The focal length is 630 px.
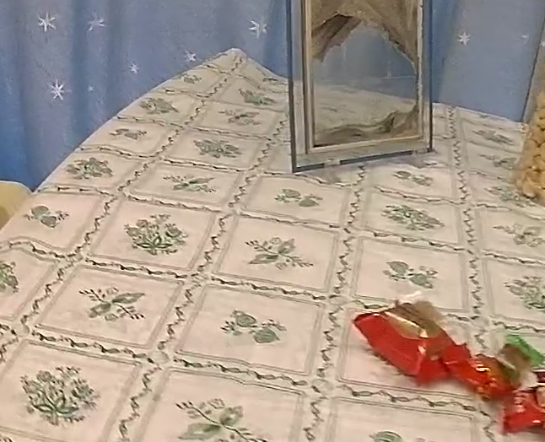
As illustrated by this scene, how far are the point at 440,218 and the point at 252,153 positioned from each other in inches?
7.95

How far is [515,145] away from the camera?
0.724 meters

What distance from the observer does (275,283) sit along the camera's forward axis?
17.55 inches

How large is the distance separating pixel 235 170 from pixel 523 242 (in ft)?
0.885

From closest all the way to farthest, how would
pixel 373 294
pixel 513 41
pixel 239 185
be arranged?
1. pixel 373 294
2. pixel 239 185
3. pixel 513 41

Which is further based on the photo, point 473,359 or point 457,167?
point 457,167

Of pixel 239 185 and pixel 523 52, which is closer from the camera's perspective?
pixel 239 185

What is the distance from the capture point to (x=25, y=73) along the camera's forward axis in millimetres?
968

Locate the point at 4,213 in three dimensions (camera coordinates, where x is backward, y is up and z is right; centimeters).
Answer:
(-91.4, 2.3, -41.6)

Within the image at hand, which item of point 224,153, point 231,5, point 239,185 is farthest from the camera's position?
point 231,5

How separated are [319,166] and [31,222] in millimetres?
262

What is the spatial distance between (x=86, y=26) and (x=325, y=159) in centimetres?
54.9

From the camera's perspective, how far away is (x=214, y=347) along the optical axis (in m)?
0.385

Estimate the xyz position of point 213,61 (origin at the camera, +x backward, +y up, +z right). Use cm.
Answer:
(-84.0, 21.6, -8.6)

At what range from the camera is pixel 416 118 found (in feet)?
2.075

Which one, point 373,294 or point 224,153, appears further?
point 224,153

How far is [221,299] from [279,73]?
0.538m

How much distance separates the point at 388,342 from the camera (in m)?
0.371

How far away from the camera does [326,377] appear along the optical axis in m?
0.365

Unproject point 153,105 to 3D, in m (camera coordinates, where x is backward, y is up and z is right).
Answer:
(-0.734, 0.138, -0.143)

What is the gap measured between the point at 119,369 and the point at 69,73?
28.32 inches

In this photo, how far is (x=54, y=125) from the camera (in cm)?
100.8

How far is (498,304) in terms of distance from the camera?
43.6 centimetres
